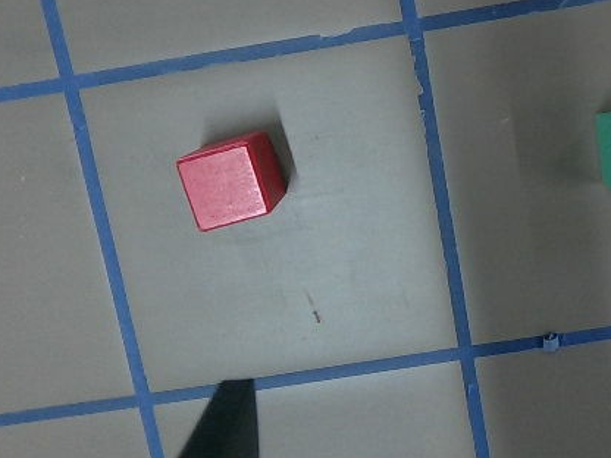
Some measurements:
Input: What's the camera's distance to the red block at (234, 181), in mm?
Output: 427
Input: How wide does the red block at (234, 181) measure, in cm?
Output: 6.5
